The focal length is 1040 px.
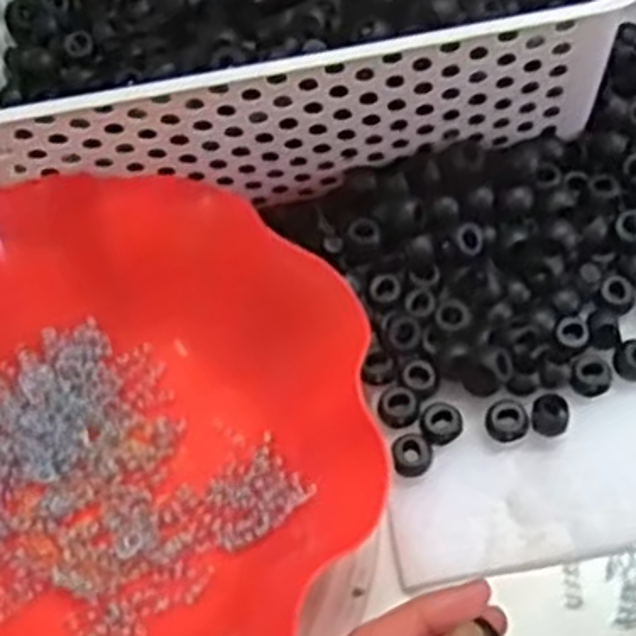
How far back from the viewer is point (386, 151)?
0.46 m

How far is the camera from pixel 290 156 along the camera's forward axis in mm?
457

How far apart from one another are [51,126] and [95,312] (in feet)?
0.28

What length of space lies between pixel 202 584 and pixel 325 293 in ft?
0.41

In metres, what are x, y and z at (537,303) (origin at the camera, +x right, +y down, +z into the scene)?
(0.094, -0.006, 0.445)

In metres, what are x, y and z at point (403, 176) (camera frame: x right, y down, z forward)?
(0.038, -0.062, 0.465)

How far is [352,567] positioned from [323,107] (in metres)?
0.18

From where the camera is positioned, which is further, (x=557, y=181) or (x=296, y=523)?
(x=557, y=181)

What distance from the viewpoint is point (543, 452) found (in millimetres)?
428

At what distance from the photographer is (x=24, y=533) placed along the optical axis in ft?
1.43

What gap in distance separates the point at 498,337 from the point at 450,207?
0.224ft

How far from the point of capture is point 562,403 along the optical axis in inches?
16.62

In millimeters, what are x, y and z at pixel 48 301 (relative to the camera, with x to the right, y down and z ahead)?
(-116, -6, 460)

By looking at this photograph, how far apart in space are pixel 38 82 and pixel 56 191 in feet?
0.33

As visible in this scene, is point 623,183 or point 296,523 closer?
point 296,523

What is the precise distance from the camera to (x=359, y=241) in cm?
45.8

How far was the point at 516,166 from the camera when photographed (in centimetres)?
45.8

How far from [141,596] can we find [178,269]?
13.4 cm

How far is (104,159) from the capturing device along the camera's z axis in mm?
446

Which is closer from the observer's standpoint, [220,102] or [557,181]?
[220,102]

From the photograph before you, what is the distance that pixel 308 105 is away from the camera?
0.43 metres
